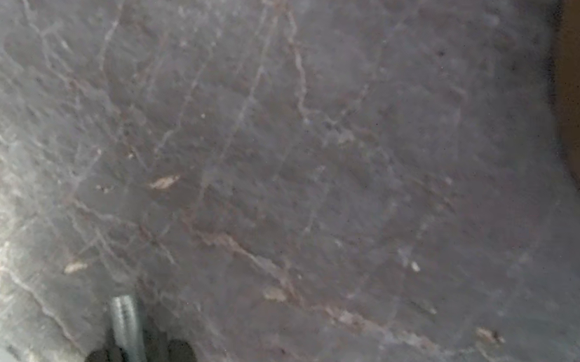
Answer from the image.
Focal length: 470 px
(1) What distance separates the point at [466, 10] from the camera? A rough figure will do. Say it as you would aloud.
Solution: Ten centimetres.
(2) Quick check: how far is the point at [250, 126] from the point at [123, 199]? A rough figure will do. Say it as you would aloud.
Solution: Three centimetres.
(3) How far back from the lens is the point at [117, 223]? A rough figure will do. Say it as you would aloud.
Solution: Nine centimetres.
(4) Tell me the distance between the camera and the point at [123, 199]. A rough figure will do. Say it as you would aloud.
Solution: Nine centimetres.
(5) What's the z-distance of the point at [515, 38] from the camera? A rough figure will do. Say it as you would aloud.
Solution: Ten centimetres.
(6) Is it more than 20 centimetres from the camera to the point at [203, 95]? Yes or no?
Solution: No.
